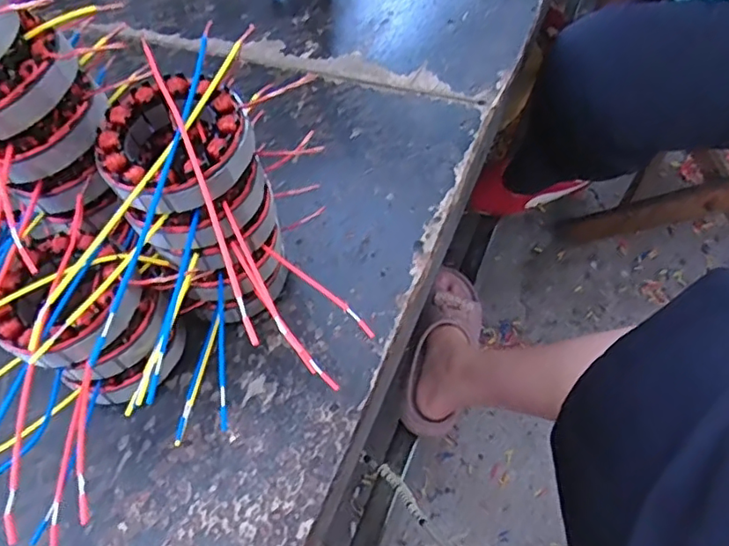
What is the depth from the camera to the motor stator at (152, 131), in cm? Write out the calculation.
Edges: (95, 145), (255, 144)
Physical span parallel to the image plane ≈ 9.2 cm
Span in the image = sqrt((255 - 95)^2 + (145 - 144)^2) = 160 px
Focal length ≈ 570 px
Distance from the camera = focal length * physical span / span in the image = 570 * 9.2 / 160 = 32.8 cm
